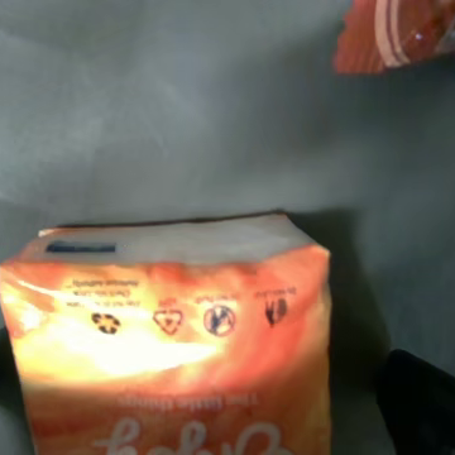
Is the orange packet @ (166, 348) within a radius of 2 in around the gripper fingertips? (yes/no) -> yes
